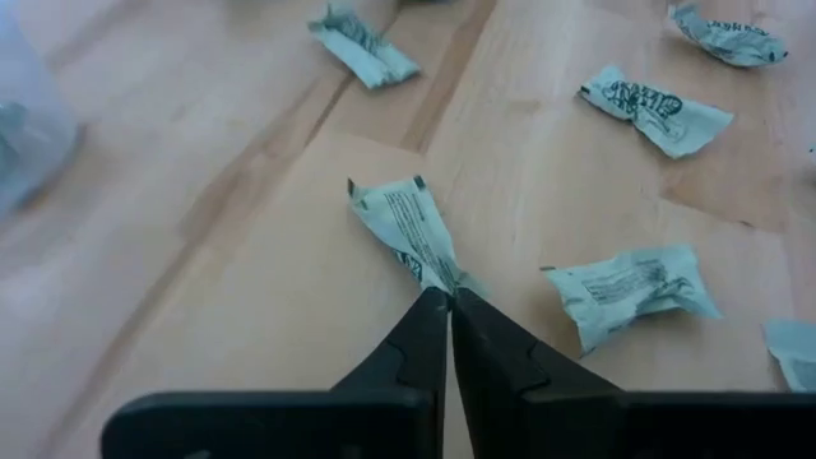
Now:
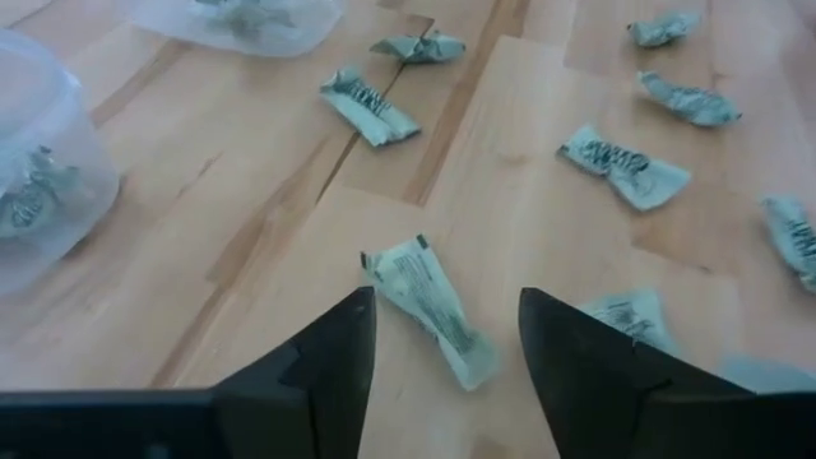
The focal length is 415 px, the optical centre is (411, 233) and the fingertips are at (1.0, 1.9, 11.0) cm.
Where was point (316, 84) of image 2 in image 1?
[305, 21]
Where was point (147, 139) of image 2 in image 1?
[113, 84]
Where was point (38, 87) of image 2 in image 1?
out of view
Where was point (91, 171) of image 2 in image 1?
[46, 114]
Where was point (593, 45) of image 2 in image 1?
out of view
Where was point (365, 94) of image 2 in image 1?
[359, 32]
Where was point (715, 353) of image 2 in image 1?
[761, 318]
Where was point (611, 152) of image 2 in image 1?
[639, 93]
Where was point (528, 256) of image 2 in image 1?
[542, 208]
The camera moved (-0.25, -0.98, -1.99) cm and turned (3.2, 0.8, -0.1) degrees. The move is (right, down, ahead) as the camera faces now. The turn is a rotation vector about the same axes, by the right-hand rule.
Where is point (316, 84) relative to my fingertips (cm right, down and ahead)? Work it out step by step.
Match in image 1: (305, 21)
Lens distortion: small
Without the rotation = (305, 21) rotated by (-3.2, -0.8, 0.1) degrees = (302, 49)
Shift in y = 49 − 84 = -35 px
Pixels from centre = 49 − 233 = -184 px
Depth = (focal length × move down − pixels from centre × move ahead) / shift = (415 × (-0.98) − (-184) × (-1.99)) / (-35) = (-406.7 − 366.16) / (-35) = -772.86 / (-35) = 22.1 cm
Right of the camera = (x − centre x) × depth / focal length = (316 − 411) × 22.1 / 415 = -5.1 cm
Down from the camera = (y − centre y) × depth / focal length = (84 − 233) × 22.1 / 415 = -7.9 cm
From the fingertips = (right, down, depth) − fingertips = (-5.1, -7.9, 22.1) − (1.0, 1.9, 11.0) = (-6.1, -9.8, 11.1) cm
Would closing now pinch that exact spot? no
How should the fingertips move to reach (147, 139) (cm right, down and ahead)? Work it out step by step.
Match in image 1: (113, 84)
Lens distortion: small
Without the rotation = (113, 84) rotated by (-3.2, -0.8, 0.1) degrees = (110, 108)
Shift in x = 110 − 147 = -37 px
Pixels from centre = 110 − 411 = -301 px
Depth = (focal length × move right − pixels from centre × move ahead) / shift = (415 × (-0.25) − (-301) × (-1.99)) / (-37) = (-103.75 − 598.99) / (-37) = -702.74 / (-37) = 19.0 cm
Right of the camera ≈ -12.3 cm
Down from the camera ≈ -4.4 cm
From the fingertips = (right, down, depth) − fingertips = (-12.3, -4.4, 19.0) − (1.0, 1.9, 11.0) = (-13.3, -6.3, 8.0) cm
Would closing now pinch that exact spot? no
